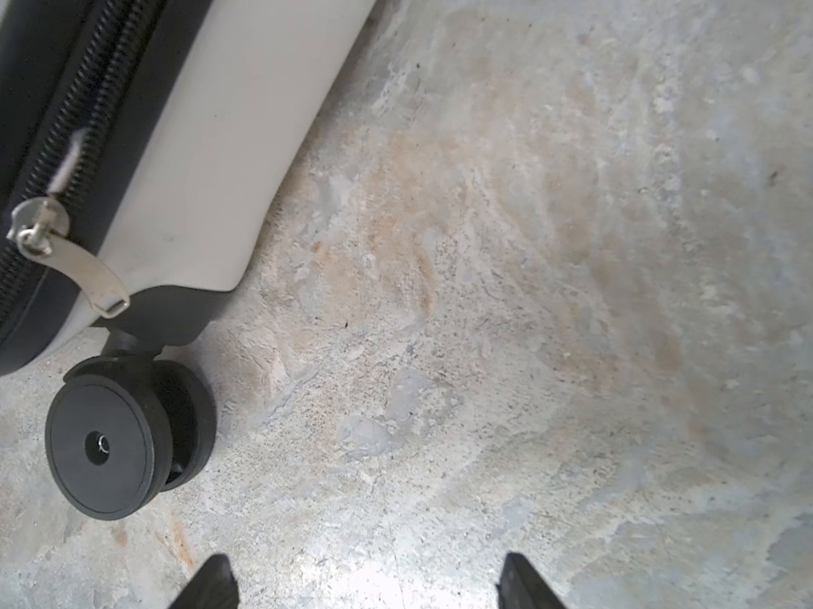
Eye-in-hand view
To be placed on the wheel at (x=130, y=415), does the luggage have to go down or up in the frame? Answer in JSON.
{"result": "down"}

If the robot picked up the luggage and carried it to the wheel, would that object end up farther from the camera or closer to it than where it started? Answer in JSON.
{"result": "farther"}

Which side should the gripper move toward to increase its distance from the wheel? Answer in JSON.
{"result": "right"}

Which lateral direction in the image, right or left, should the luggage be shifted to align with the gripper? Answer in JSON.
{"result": "right"}

